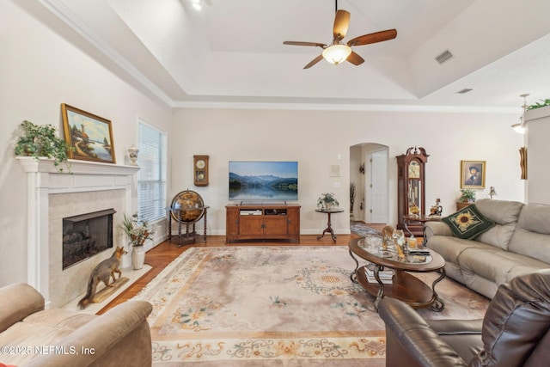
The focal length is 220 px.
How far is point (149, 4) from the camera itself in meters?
2.48

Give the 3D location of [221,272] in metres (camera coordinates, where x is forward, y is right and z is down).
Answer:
(2.96, -0.73, 1.22)

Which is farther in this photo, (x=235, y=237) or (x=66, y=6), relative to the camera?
(x=235, y=237)

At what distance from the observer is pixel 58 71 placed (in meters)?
2.18

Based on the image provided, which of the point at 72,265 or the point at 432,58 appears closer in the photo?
the point at 72,265

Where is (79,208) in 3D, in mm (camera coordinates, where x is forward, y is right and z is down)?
(2357, -2114, 269)

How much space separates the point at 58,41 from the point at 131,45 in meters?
0.70

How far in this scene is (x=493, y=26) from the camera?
2865mm

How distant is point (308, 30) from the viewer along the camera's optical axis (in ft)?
11.7

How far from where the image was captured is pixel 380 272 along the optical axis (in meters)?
2.33

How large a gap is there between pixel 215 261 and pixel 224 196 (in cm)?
185

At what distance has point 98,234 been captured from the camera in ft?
8.84

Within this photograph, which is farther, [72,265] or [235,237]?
[235,237]

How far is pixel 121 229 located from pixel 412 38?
18.2ft

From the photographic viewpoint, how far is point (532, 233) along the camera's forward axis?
2428mm

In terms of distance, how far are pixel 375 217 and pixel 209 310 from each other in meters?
5.60

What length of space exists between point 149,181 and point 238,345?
11.3 ft

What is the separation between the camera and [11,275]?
1.77 metres

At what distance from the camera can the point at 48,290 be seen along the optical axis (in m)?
1.99

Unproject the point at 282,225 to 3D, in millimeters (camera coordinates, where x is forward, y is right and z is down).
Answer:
(4402, 147, 850)

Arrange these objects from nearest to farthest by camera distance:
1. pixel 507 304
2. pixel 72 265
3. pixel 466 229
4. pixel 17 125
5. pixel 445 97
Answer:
pixel 507 304 → pixel 17 125 → pixel 72 265 → pixel 466 229 → pixel 445 97

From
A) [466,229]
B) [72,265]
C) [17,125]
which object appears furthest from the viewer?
[466,229]

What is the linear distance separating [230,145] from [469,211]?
4.37 m
